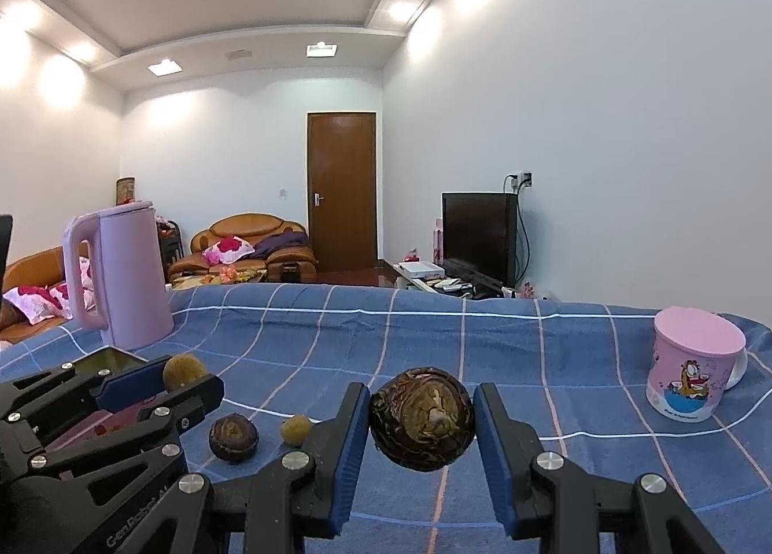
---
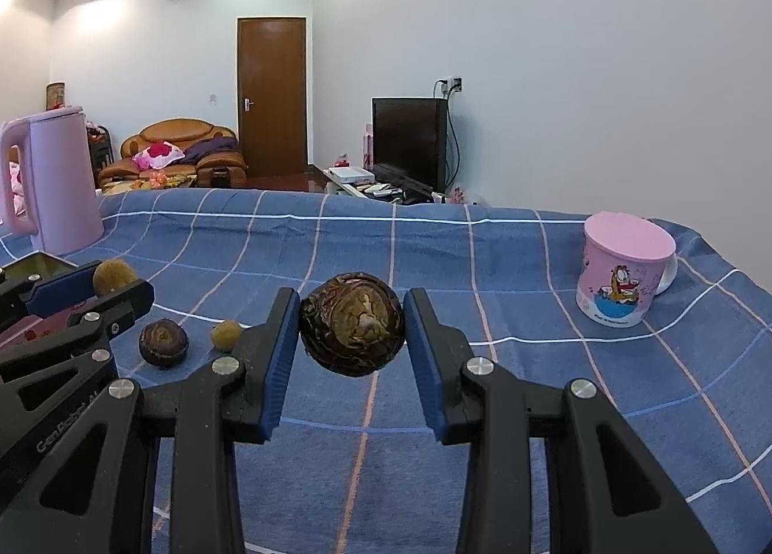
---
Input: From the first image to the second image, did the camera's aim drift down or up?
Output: down
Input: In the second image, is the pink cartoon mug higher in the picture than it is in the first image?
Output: yes
